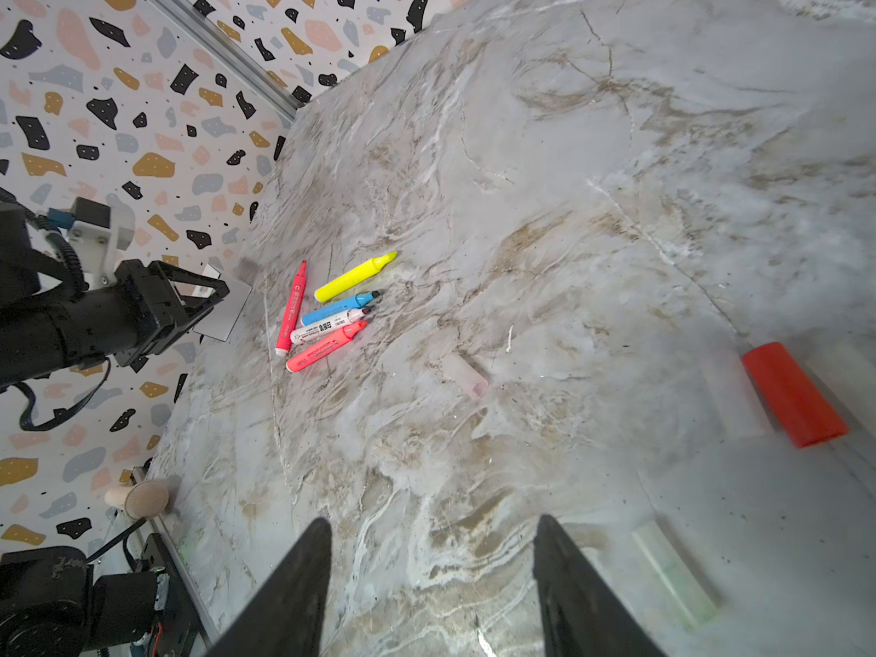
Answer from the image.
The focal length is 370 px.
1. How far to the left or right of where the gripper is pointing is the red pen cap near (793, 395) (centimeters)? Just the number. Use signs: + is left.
-14
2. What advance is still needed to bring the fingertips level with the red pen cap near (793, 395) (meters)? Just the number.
0.06
